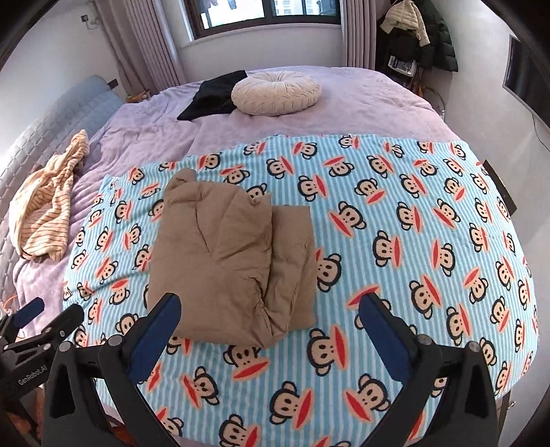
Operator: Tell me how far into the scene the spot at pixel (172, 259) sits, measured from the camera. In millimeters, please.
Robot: Approx. 327 millimeters.
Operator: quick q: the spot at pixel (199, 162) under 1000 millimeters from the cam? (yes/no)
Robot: Yes.
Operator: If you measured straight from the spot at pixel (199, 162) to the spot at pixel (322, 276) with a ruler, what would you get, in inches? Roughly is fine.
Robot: Approx. 19 inches.
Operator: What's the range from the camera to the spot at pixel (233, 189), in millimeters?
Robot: Approx. 356 millimeters.
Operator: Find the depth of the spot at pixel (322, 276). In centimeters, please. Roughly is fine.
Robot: Approx. 38 centimeters.
